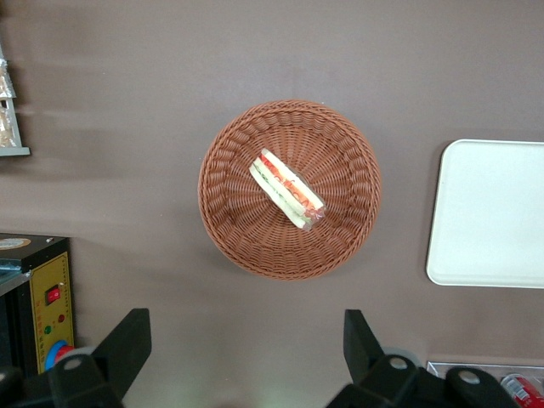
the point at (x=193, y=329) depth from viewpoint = 63.9 cm.
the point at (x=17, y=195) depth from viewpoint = 58.7 cm.
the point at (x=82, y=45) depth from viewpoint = 53.6 cm.
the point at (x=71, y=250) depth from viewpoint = 60.7 cm.
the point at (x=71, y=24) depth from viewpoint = 53.0 cm.
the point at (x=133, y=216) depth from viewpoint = 59.4 cm.
